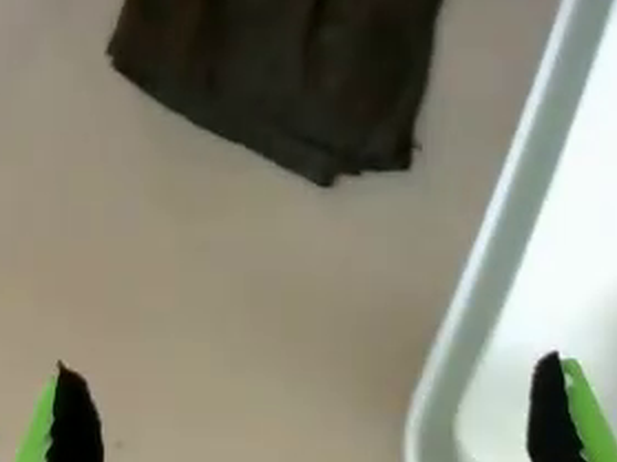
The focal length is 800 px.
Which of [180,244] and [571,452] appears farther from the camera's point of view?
[180,244]

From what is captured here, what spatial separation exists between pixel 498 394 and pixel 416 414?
38 mm

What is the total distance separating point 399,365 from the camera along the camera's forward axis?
13.50 inches

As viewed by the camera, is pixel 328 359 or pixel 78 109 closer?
pixel 328 359

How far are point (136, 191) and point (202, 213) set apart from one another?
0.131 feet

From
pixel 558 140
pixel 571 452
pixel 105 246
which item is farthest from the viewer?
pixel 105 246

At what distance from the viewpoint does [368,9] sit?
0.330 meters

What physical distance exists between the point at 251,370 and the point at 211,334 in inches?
1.02

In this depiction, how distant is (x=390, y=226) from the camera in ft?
1.123

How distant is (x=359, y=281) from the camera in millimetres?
349

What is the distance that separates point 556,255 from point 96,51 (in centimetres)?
24.9

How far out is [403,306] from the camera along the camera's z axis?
341mm

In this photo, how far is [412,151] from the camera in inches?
13.25

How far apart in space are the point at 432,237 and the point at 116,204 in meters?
0.162

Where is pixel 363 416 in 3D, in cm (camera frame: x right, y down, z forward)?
(2.5, 8.2, 35.0)

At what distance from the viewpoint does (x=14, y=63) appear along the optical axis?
0.424 metres

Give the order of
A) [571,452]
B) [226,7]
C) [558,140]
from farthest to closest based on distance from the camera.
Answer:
[226,7], [558,140], [571,452]

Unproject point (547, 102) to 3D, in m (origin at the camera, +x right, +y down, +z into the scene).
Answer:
(0.090, -0.047, 0.291)

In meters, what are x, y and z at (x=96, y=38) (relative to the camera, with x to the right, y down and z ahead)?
(-0.110, -0.099, 0.400)

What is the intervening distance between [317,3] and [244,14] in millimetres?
35

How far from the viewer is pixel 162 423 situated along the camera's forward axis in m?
0.391

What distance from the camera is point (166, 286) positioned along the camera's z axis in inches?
15.25

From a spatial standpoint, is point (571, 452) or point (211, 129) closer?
point (571, 452)
